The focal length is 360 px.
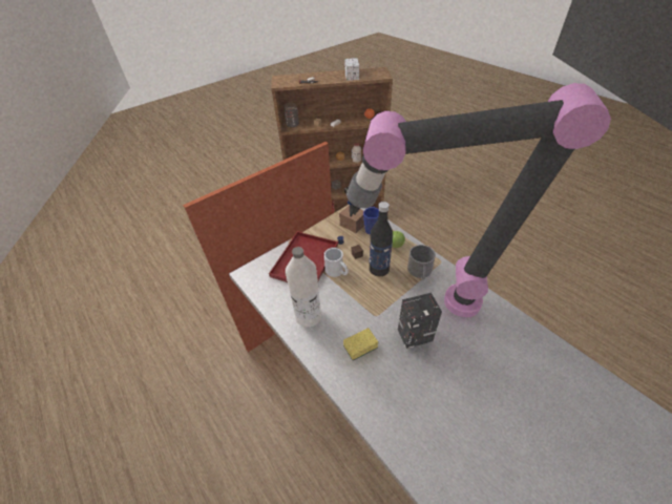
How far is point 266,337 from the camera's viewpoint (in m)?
2.15

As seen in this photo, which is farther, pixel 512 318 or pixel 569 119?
pixel 512 318

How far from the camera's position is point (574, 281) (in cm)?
238.8

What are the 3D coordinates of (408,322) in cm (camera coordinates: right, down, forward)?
(20.7, 20.1, 101.8)

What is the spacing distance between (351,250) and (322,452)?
3.420ft

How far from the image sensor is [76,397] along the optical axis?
77.47 inches

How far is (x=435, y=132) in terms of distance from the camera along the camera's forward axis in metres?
0.76

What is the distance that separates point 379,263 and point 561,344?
607mm

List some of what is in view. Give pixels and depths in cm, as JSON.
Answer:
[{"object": "bottle", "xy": [303, 289], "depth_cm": 102.7}, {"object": "sponge", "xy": [360, 343], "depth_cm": 107.9}, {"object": "box", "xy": [419, 319], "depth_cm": 99.8}]

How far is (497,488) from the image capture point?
84.4 cm

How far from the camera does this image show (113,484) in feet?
5.49

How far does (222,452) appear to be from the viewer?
5.744 ft

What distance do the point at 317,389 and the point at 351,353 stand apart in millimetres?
1005

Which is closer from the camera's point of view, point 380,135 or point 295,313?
point 380,135

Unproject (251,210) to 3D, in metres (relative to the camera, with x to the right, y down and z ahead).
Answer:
(-0.363, -0.178, 1.543)

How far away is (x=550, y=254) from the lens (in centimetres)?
256.4

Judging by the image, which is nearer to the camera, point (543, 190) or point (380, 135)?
point (380, 135)

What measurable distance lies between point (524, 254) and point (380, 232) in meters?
1.86
